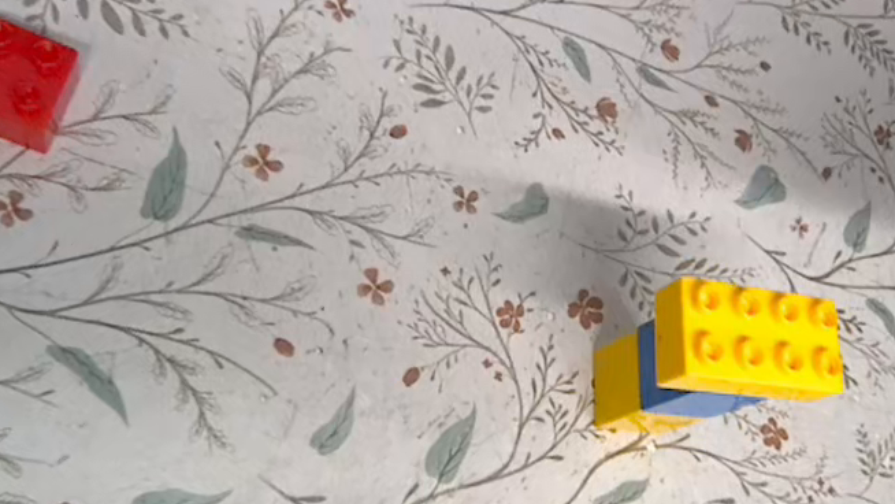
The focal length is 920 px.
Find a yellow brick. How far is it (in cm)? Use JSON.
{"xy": [745, 338], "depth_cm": 30.5}
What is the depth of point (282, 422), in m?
0.334
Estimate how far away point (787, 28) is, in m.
0.498
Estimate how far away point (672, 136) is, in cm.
44.6
